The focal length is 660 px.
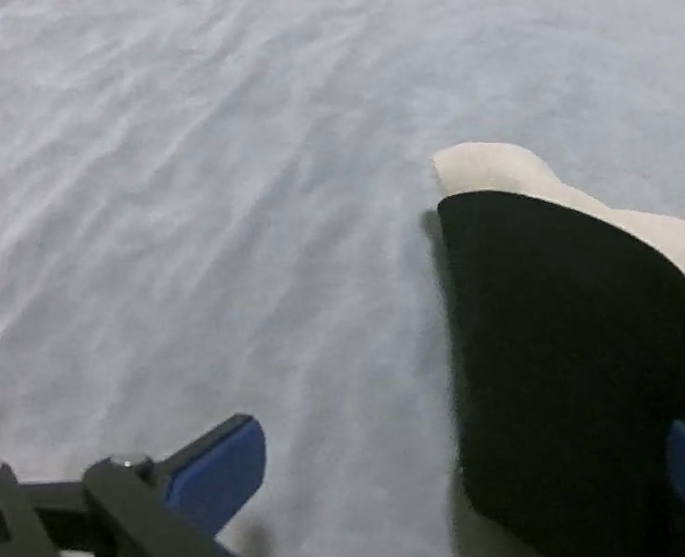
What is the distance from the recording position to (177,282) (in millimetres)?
239

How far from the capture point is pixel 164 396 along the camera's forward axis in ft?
0.681

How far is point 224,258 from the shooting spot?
25.1 cm

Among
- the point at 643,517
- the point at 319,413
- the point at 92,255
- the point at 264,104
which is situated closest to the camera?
the point at 643,517

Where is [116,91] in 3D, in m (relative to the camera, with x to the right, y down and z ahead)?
(-0.119, -0.094, 0.317)

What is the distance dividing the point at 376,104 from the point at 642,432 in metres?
0.230

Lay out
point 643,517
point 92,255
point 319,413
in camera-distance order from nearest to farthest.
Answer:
point 643,517 < point 319,413 < point 92,255

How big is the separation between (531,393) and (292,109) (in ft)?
0.669

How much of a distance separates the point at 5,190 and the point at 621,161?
308mm

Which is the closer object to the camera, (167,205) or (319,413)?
(319,413)

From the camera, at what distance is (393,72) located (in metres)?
0.359

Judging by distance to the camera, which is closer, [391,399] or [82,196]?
[391,399]

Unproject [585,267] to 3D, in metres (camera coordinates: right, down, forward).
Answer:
(0.074, -0.003, 0.191)

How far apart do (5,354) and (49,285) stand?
3.3 centimetres

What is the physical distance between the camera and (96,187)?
0.267 meters

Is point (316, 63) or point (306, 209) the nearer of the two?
point (306, 209)

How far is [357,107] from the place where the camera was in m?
0.331

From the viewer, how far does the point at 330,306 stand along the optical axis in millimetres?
241

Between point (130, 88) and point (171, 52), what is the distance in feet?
0.139

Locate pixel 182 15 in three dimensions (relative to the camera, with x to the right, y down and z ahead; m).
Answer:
(-0.104, -0.160, 0.380)

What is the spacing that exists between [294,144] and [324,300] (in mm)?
93

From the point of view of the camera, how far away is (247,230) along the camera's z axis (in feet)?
0.859

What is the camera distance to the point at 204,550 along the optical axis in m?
0.077
